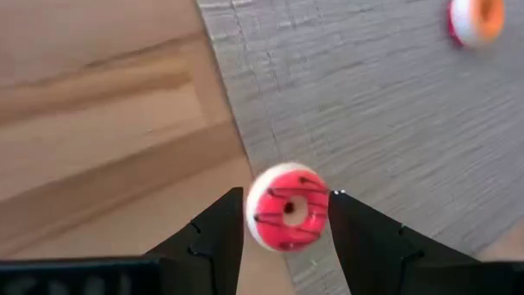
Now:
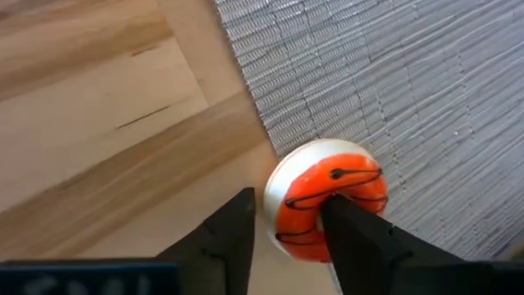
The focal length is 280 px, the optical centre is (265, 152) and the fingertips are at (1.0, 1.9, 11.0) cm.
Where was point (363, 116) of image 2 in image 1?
[314, 147]
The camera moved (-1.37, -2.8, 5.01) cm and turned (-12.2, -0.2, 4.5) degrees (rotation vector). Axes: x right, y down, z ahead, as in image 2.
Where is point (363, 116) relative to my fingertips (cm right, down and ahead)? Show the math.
Match in image 1: (314, 147)
Lens distortion: small
Corrected for the turn = (314, 147) rotated by (12.2, 0.2, -4.5) degrees = (313, 82)
Parallax in x = 313 − 363 = -50 px
Pixels from centre = 313 − 265 = 48 px
Depth = (focal length × move right − pixels from centre × move ahead) / parallax = (280 × (-1.37) − 48 × 5.01) / (-50) = (-383.6 − 240.48) / (-50) = -624.08 / (-50) = 12.5 cm
Right of the camera = (x − centre x) × depth / focal length = (363 − 265) × 12.5 / 280 = 4.4 cm
Down from the camera = (y − centre y) × depth / focal length = (116 − 152) × 12.5 / 280 = -1.6 cm
From the fingertips = (right, down, depth) − fingertips = (4.4, -1.6, 12.5) − (1.0, 1.9, 11.0) = (3.4, -3.5, 1.5) cm
Between the fingers? no
